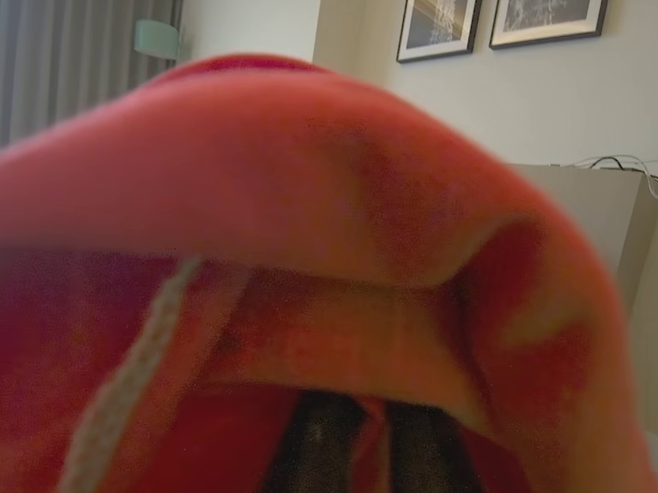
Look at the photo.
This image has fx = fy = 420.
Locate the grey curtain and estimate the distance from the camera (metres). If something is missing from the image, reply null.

(53, 35), 2.79 metres

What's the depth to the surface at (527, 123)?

~1.41 metres

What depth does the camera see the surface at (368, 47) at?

~2.04 metres

